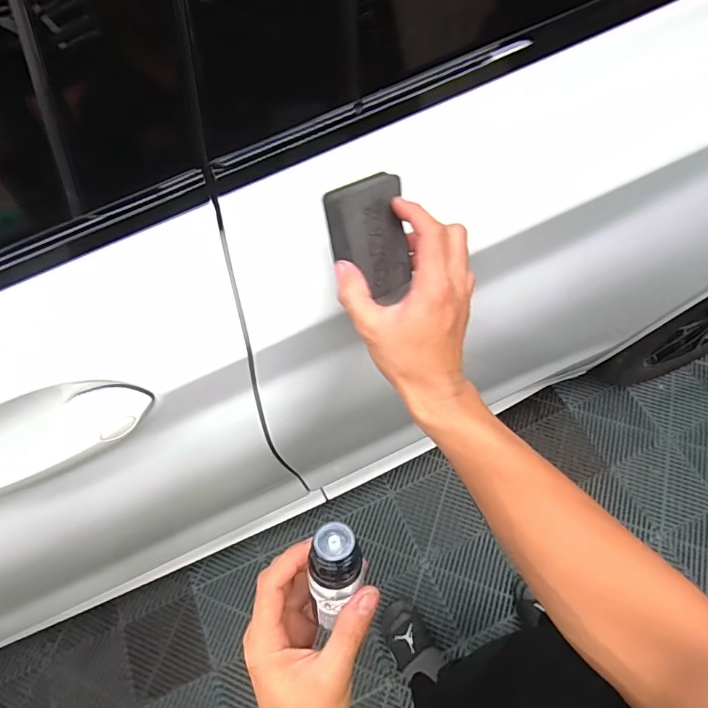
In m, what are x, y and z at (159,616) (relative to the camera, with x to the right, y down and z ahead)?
(-0.504, 0.679, 1.189)

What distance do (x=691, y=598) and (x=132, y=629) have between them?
4.298 ft

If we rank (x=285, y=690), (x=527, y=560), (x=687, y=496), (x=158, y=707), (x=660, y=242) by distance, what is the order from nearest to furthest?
1. (x=285, y=690)
2. (x=527, y=560)
3. (x=660, y=242)
4. (x=158, y=707)
5. (x=687, y=496)

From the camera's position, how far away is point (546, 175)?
1.110m

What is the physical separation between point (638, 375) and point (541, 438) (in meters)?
0.305

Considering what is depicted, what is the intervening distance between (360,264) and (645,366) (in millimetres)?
1177

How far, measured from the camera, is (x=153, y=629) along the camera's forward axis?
1180 mm

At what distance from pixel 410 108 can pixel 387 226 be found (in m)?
0.128

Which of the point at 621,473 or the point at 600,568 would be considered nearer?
the point at 600,568

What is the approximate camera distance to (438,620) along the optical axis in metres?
1.154

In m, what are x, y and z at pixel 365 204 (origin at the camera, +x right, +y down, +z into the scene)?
(0.008, -0.102, 0.314)

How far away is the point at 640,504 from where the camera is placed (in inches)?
48.69

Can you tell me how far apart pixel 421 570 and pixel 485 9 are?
2.263 m

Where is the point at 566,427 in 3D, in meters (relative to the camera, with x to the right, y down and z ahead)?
(0.619, 0.213, 1.336)

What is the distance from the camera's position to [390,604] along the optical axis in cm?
114.5

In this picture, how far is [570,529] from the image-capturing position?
0.955ft

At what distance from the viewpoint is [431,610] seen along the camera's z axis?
3.818 feet

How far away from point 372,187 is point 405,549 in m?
1.126

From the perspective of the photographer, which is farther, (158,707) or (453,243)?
(158,707)

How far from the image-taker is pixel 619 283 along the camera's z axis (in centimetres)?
86.0

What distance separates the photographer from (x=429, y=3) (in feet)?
6.943

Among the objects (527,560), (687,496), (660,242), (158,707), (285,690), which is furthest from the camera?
(687,496)

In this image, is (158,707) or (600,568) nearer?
(600,568)
